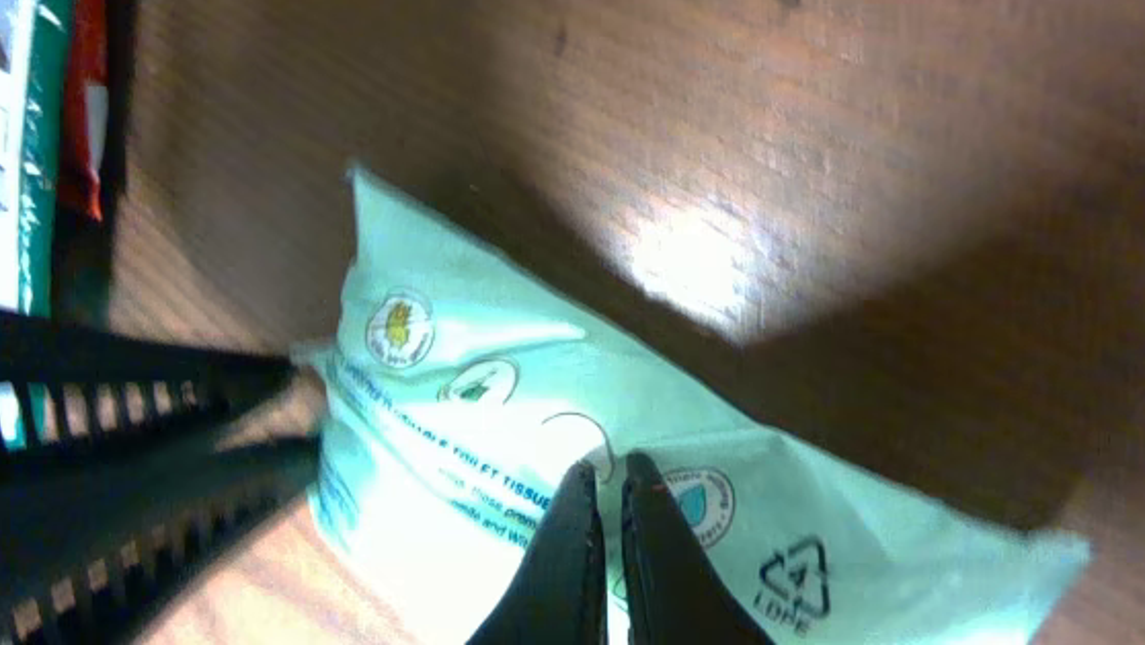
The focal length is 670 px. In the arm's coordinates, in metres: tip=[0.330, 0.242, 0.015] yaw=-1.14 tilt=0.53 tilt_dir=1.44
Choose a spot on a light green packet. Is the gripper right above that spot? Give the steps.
Light green packet: at (489, 385)
Where the gripper would land: (661, 448)
Offset right in the picture ~ -0.025 m
Offset up in the picture ~ 0.013 m
Picture right, in the arm's axes = (cos(yaw), sin(yaw)) = (cos(-1.14), sin(-1.14)) = (0.418, -0.909)
Picture up, in the arm's axes = (-sin(yaw), cos(yaw)) = (0.909, 0.418)
Move = offset right * picture right + offset up * picture up = -0.025 * (0.418, -0.909) + 0.013 * (0.909, 0.418) = (0.001, 0.028) m
Target = tip + move = (0.330, 0.242) + (0.001, 0.028) = (0.331, 0.270) m
Distance to move = sqrt(0.001**2 + 0.028**2) = 0.028 m
Lined up (within 0.02 m)? 0.028 >= 0.02, so no
